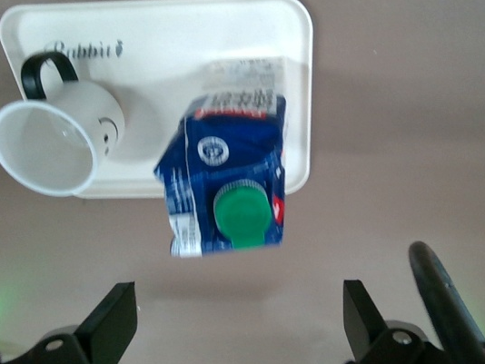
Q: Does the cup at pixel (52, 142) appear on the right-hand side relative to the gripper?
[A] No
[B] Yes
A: A
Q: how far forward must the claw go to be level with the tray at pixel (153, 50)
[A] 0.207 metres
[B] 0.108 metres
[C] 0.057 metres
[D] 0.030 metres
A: A
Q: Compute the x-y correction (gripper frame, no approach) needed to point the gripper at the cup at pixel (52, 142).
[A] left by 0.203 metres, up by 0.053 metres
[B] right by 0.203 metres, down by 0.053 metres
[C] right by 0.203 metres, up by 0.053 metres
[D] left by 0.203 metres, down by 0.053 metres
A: A
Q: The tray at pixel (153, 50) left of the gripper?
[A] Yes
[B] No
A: A
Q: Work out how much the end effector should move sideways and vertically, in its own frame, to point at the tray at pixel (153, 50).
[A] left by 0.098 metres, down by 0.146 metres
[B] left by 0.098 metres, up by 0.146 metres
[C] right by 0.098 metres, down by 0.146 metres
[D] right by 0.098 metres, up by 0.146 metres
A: B
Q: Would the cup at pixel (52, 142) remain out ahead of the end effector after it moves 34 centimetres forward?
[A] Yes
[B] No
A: B
